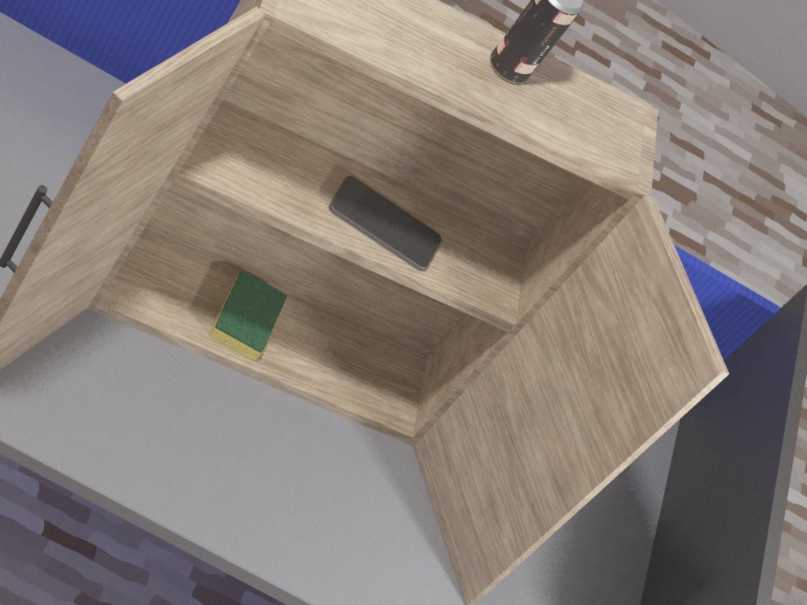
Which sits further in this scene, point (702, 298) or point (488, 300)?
point (702, 298)

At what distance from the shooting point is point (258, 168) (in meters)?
2.406

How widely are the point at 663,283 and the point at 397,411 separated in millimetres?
584

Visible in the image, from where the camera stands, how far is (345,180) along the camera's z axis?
8.050 feet

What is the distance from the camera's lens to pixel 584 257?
234.6 cm

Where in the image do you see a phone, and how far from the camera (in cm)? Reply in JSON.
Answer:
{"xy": [385, 223], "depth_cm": 244.3}

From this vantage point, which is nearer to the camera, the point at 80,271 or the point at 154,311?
the point at 80,271

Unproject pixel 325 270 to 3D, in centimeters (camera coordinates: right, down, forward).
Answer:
(-10.8, -4.4, 266.2)

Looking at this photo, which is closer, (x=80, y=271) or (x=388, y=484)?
(x=80, y=271)

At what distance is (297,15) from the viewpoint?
2.149m

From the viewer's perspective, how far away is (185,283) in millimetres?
2638

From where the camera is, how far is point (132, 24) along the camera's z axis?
2.786 m

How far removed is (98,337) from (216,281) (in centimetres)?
20.4

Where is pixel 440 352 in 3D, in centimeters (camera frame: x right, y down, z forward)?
(5.2, 7.1, 271.6)

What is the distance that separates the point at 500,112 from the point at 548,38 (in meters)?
0.101

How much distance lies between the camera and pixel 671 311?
7.248 feet

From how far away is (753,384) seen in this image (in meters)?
2.753

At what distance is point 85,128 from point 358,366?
51.8 cm
